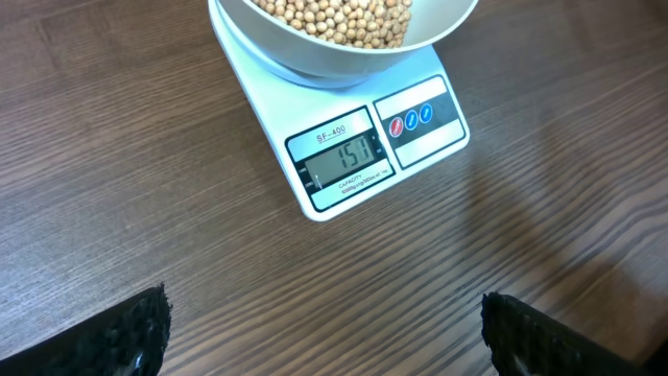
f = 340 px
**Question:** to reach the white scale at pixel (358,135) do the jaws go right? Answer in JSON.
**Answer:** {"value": true}

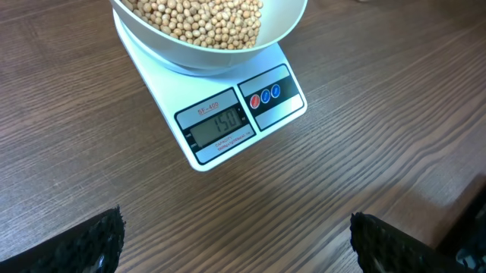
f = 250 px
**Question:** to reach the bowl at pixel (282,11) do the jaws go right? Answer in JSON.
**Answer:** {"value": true}

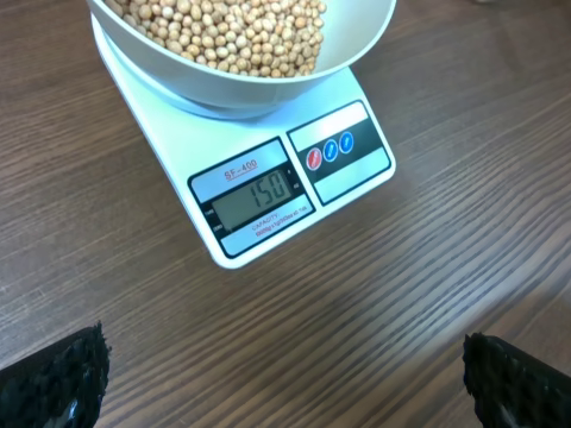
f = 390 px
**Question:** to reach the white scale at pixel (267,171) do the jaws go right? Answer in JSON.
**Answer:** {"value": false}

